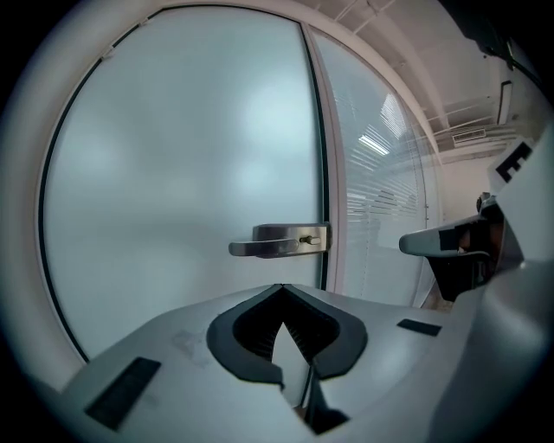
<question>Please tell me the depth of the spot at pixel (x=353, y=169) as seen from the camera.
(a) 13.9 inches
(b) 28.3 inches
(c) 57.7 inches</question>
<answer>a</answer>
<question>Which sits closer to the camera, the spot at pixel (x=224, y=188) or the spot at pixel (x=360, y=189), in this frame?
(a) the spot at pixel (x=360, y=189)
(b) the spot at pixel (x=224, y=188)</question>
<answer>b</answer>
<question>Of the spot at pixel (x=395, y=242) and the spot at pixel (x=318, y=243), which sits deeper in the scene?
(a) the spot at pixel (x=318, y=243)
(b) the spot at pixel (x=395, y=242)</question>
<answer>b</answer>
